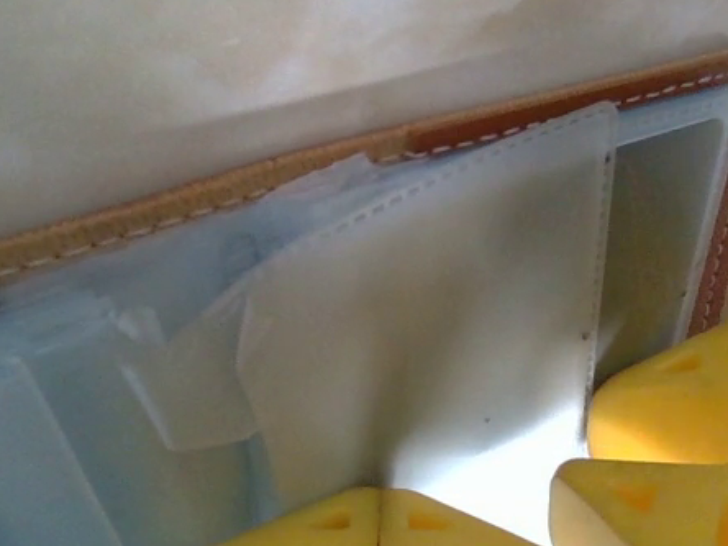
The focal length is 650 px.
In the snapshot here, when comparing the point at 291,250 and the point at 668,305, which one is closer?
the point at 291,250

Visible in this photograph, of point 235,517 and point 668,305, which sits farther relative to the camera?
point 668,305

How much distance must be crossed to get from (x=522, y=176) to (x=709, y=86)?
0.032 metres

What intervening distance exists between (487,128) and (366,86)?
1.5 cm

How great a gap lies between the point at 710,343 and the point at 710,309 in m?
0.014

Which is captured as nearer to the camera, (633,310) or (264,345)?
(264,345)

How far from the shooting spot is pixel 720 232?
3.92 inches

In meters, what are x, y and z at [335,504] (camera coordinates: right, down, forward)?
(-0.004, 0.030, 0.083)

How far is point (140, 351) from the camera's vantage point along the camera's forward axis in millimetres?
63

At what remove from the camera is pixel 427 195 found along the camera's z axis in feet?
0.232

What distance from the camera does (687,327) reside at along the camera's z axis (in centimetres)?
10.6

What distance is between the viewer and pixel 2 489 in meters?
0.062

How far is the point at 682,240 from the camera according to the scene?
0.096m

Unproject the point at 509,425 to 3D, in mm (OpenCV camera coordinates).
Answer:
(22, 23, 96)

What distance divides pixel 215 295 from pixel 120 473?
0.071 feet

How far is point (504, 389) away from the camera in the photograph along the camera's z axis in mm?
92

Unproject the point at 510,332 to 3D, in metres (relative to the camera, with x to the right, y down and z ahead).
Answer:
(0.020, 0.008, 0.087)

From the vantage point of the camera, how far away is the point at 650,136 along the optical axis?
0.084 meters

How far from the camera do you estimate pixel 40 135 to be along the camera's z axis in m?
0.056
